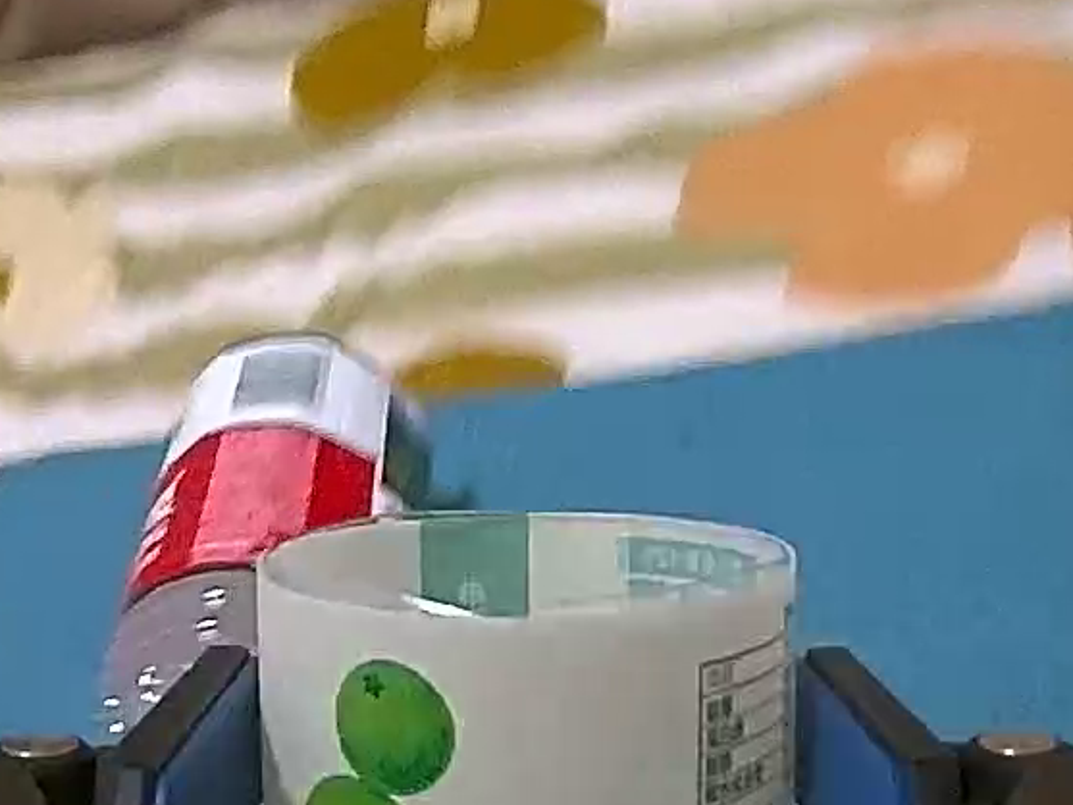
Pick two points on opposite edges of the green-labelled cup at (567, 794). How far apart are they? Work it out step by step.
Physical size ≈ 4.7 cm
Edge pixels: (266, 794), (792, 794)
Apparent size = 792 - 266 = 526 px
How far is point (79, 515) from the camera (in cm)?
39.1
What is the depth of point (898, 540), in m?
0.30
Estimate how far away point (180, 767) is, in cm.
10.8
